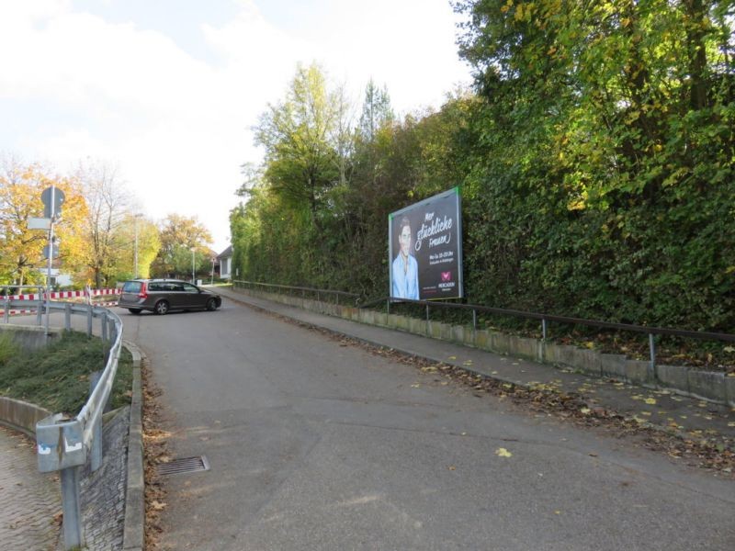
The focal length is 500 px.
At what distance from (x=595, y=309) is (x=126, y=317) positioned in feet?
58.9

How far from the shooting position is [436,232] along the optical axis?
11.9m

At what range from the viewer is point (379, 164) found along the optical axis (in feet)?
55.8

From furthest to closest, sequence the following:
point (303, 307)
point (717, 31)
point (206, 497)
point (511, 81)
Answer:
point (303, 307) → point (511, 81) → point (717, 31) → point (206, 497)

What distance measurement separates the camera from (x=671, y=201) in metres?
6.64

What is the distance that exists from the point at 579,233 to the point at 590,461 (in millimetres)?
4452

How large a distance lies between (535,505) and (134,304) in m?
20.3

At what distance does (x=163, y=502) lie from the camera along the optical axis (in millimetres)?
3947

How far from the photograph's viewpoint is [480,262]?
1080 centimetres

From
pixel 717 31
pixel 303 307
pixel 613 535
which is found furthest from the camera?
pixel 303 307

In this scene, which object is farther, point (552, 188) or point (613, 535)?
point (552, 188)

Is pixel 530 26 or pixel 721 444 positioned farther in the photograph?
pixel 530 26

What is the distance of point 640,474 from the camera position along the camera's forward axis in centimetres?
422

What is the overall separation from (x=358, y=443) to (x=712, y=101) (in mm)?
6329

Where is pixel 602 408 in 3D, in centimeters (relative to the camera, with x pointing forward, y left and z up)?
(594, -279, -158)

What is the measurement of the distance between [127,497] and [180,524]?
57cm

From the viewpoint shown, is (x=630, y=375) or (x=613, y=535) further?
(x=630, y=375)

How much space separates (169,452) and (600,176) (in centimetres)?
689

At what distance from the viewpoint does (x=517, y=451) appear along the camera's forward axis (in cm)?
484

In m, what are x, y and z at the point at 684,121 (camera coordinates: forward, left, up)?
(6.07, -3.84, 1.87)

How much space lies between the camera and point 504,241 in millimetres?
9867

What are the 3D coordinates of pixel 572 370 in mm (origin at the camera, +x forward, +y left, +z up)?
(7797, -3201, -1482)

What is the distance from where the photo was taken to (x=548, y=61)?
9.77 metres
